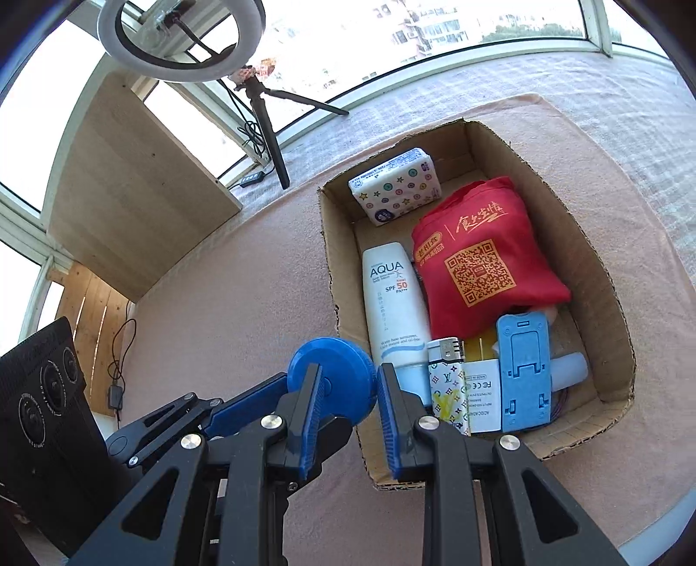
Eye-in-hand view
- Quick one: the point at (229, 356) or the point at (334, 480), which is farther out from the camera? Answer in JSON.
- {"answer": "point at (229, 356)"}
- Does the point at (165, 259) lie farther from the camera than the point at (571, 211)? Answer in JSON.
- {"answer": true}
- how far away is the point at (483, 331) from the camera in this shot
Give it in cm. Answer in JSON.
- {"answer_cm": 16.2}
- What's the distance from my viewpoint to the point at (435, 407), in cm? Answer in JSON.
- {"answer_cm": 14.9}
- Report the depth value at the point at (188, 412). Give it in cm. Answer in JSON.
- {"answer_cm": 12.2}
